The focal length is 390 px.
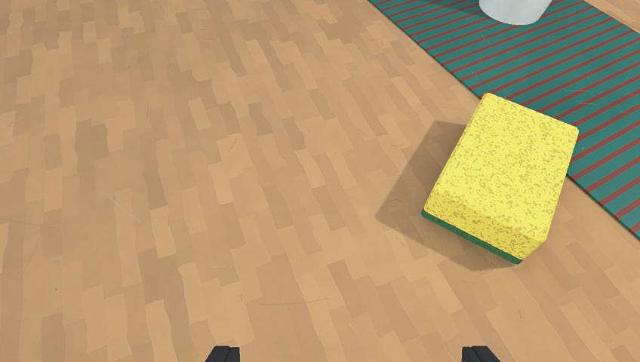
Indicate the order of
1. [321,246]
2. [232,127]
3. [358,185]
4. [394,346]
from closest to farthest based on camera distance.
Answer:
[394,346], [321,246], [358,185], [232,127]

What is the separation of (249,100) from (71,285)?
17.8 centimetres

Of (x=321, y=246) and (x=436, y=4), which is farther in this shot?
(x=436, y=4)

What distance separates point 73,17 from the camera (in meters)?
0.37

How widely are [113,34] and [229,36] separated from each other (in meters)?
0.11

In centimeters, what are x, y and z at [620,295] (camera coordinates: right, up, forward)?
(17.9, -6.8, 23.3)

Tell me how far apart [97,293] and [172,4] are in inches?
11.65

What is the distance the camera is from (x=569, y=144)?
0.830ft

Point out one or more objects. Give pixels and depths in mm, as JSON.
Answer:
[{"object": "sponge", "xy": [503, 179], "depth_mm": 235}]

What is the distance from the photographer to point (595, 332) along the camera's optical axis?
0.22m

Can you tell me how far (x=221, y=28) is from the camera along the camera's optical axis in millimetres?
372

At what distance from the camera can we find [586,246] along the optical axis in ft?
0.82

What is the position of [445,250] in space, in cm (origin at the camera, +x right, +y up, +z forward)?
(7.9, -4.4, 24.6)

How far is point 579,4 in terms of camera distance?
41.5cm

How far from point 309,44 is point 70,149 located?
216mm

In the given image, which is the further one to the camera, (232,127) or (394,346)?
(232,127)

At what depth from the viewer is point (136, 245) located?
24.0cm

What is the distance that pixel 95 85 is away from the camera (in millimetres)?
321
